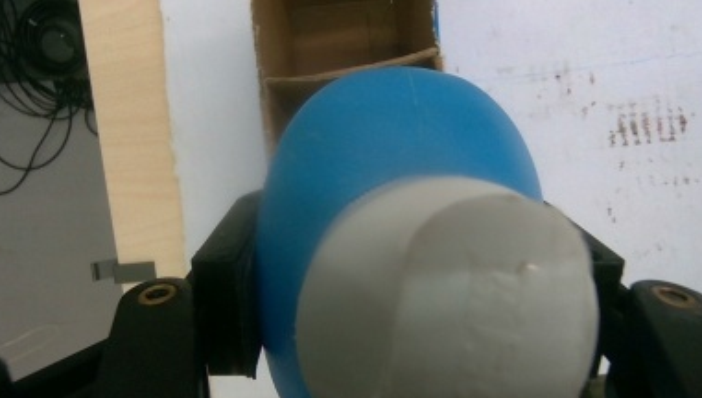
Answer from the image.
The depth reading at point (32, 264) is 112 centimetres.
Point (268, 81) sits 21 centimetres from the camera.
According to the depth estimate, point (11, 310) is 113 centimetres from the camera.
